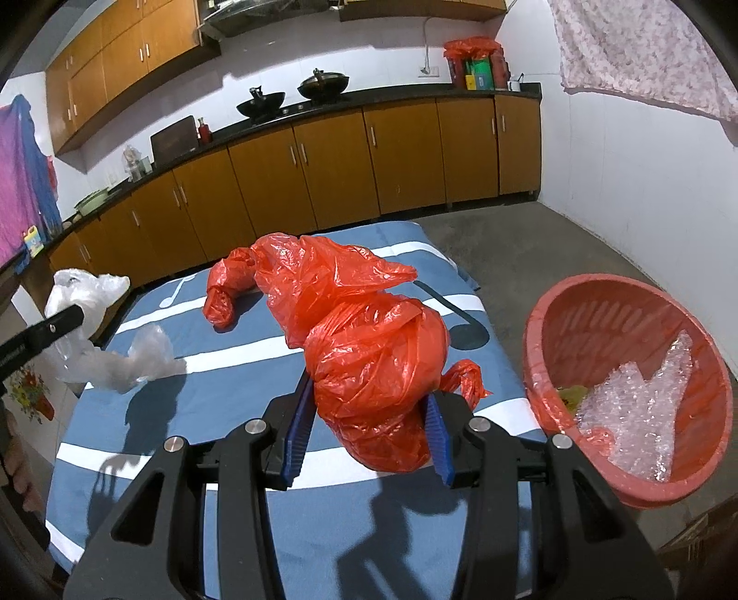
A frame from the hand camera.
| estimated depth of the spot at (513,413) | 171 millimeters |
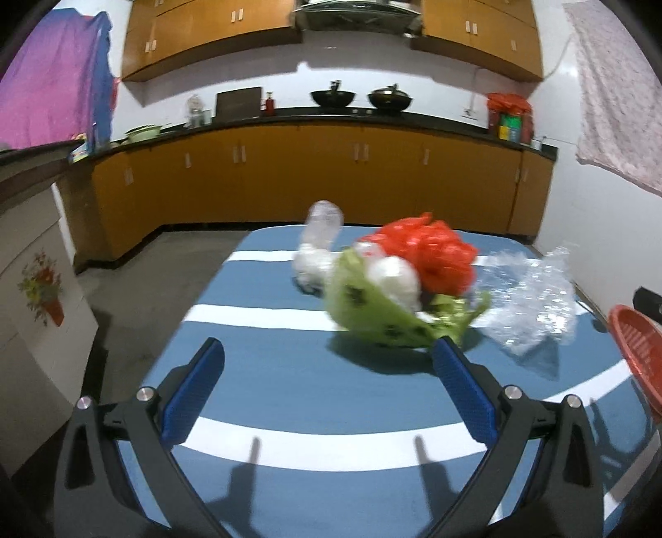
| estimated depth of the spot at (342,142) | 1402 millimeters |
